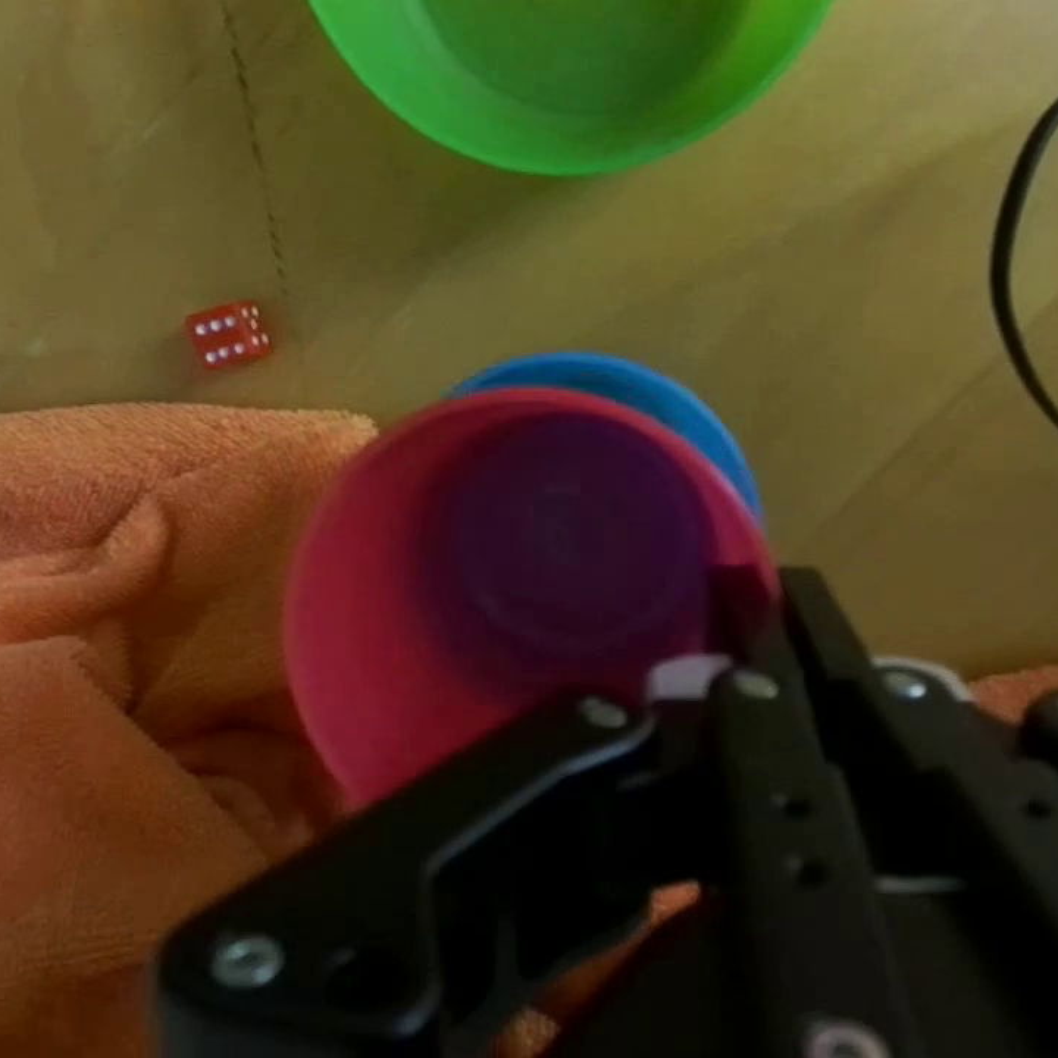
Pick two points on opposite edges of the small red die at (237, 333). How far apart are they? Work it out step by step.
Physical size ≈ 1.9 cm
Endpoints: (193, 346), (266, 325)
Size in pixels = √((266 - 193)² + (346 - 325)²) = 76 px
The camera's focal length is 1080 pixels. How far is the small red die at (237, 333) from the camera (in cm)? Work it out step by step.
Depth = focal length × physical size / size in pixels = 1080 × 1.9 / 76 = 27.0 cm
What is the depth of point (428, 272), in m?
0.284
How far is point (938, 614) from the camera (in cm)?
29.8
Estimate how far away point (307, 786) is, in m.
0.291
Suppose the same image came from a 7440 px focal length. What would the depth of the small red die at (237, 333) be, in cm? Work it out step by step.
Depth = focal length × physical size / size in pixels = 7440 × 1.9 / 76 = 186.0 cm
